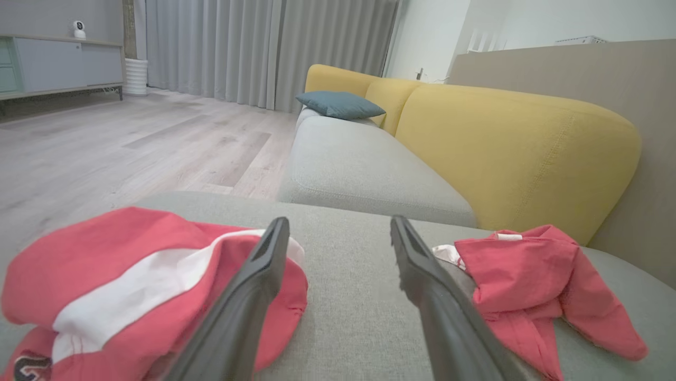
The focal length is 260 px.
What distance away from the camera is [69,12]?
1.980 meters

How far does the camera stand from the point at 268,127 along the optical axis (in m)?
2.583

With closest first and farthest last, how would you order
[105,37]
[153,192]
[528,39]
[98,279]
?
[98,279] → [153,192] → [528,39] → [105,37]

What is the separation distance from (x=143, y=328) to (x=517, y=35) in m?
2.114

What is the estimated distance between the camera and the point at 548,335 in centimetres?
27.8

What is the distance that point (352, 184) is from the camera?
686 millimetres

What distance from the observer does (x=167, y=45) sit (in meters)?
3.116

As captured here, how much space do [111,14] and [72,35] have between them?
0.597 m

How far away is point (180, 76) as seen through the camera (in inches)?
129.01

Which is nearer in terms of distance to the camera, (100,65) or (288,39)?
(100,65)

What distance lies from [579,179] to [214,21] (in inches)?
151.97

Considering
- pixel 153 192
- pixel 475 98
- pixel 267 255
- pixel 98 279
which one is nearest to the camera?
pixel 267 255

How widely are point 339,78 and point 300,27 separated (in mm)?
1150

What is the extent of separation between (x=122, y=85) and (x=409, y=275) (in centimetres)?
353.1

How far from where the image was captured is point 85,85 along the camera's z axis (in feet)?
6.293

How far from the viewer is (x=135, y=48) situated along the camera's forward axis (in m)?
2.611

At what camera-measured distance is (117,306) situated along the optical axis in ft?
0.459

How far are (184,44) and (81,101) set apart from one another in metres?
1.531

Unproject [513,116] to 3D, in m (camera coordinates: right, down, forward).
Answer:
(0.507, -0.247, 0.733)

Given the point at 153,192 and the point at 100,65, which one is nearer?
the point at 153,192

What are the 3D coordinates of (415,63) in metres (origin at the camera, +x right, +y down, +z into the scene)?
(0.711, -1.269, 2.335)

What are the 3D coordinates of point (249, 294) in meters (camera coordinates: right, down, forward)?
(-0.025, 0.026, 0.071)

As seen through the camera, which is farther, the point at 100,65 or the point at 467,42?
the point at 100,65
